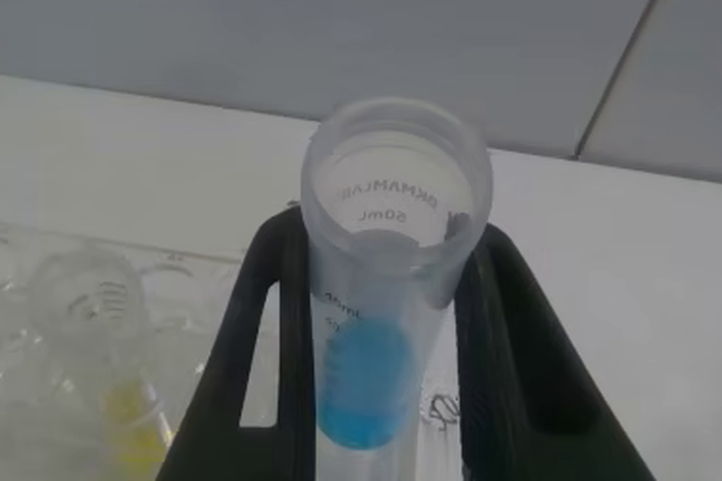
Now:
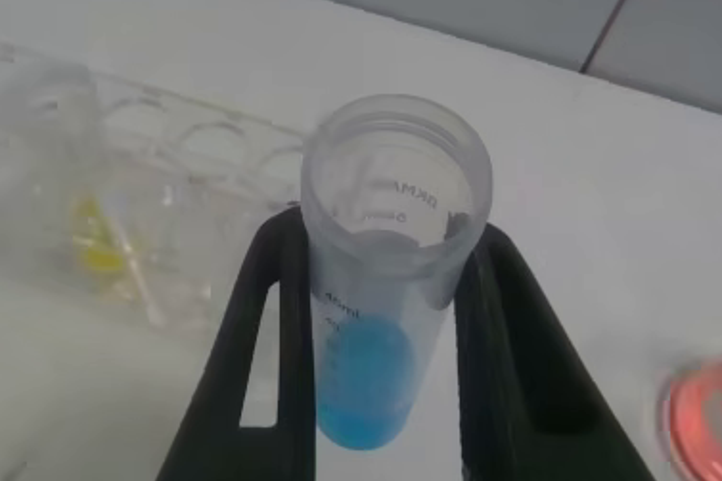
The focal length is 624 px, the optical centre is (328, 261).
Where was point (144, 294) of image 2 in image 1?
hidden
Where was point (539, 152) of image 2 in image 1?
[562, 247]
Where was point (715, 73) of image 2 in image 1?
[710, 147]
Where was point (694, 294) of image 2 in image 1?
out of view
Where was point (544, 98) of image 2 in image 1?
[552, 191]
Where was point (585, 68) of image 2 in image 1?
[577, 154]
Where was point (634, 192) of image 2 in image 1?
[666, 274]
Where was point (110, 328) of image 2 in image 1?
out of view
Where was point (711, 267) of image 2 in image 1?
out of view
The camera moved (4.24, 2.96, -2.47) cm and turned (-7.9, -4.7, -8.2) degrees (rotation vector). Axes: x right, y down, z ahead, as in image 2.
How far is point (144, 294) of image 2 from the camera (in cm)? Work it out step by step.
Same point in image 1: hidden, so can't triangulate
Estimated depth ~ 28.7 cm
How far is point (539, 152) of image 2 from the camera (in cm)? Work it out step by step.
Same point in image 1: (562, 247)
Lens distortion: small
Without the rotation = (562, 247) rotated by (7.9, 4.7, 8.2) degrees = (631, 197)
Shift in x = 631 - 539 = 92 px
Pixels from centre = 631 - 328 = 303 px
Depth = (focal length * move right - pixels from centre * move ahead) / shift = (624 * 4.24 - 303 * (-2.47)) / 92 = (2645.76 - (-748.41)) / 92 = 3394.17 / 92 = 36.9 cm
